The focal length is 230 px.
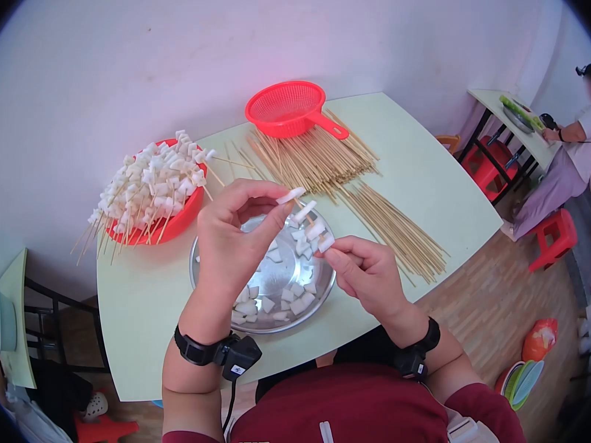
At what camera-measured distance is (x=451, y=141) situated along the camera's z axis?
3.025 ft

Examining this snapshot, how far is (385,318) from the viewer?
0.762 feet

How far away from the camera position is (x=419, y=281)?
36.7 centimetres

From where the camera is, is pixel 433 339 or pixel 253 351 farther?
pixel 433 339

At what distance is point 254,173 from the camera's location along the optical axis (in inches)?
19.21

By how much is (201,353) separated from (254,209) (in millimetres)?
172

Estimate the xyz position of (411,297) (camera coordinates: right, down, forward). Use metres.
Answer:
(0.209, 0.138, 0.355)

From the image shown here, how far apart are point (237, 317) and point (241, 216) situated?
18.4 cm

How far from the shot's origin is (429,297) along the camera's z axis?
39.13 inches

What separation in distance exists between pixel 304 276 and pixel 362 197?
20.4 cm

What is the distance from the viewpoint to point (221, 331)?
0.215 metres

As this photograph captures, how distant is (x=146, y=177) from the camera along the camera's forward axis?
0.303m

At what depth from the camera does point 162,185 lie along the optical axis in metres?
0.347

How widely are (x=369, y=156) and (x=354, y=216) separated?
0.570ft

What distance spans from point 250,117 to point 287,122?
9.3cm

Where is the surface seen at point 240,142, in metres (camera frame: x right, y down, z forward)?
(-0.140, -0.203, 0.545)

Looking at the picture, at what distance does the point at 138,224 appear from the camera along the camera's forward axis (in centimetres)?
35.2

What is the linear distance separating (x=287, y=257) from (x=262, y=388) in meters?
0.333

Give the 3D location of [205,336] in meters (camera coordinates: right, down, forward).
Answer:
(-0.093, 0.120, 0.200)
